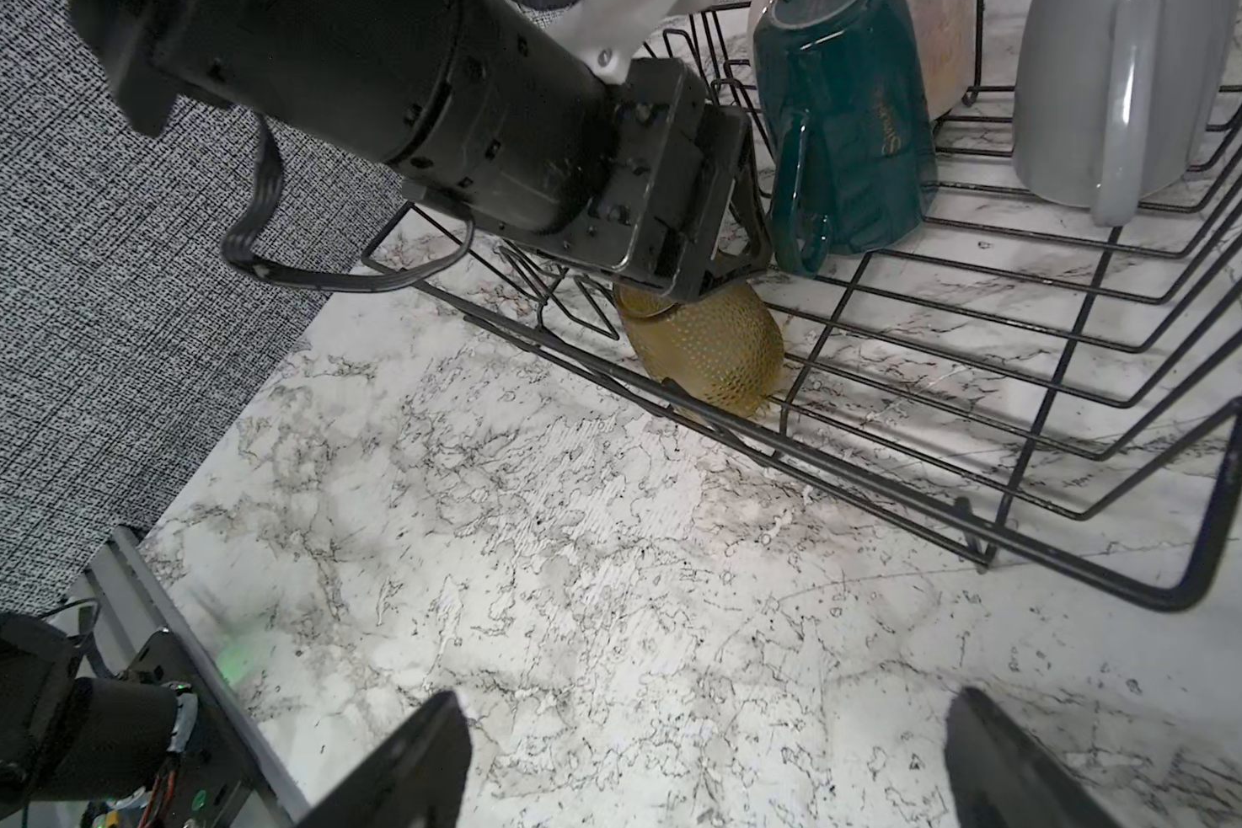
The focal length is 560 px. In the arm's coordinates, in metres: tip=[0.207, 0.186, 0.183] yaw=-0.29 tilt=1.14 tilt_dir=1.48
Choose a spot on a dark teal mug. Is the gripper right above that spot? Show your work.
Dark teal mug: pixel (844, 100)
Where the gripper would land: (870, 788)
Gap right in the picture ≈ 0.053 m (measured parallel to the ground, though from here the point appears left of the landing spot)
Gap up in the picture ≈ 0.240 m
Picture right, in the arm's axes = (cos(yaw), sin(yaw)) = (cos(-0.29), sin(-0.29)) = (0.958, -0.286)
Picture up, in the arm's axes = (-sin(yaw), cos(yaw)) = (0.286, 0.958)
Move = gap right * picture right + gap up * picture up = 0.053 * (0.958, -0.286) + 0.240 * (0.286, 0.958) = (0.119, 0.215) m
Goal = tip + move = (0.207, 0.186) + (0.119, 0.215) = (0.326, 0.401) m
Length of the move = sqrt(0.119^2 + 0.215^2) = 0.246 m
Lined up (within 0.02 m)? 0.246 >= 0.02, so no
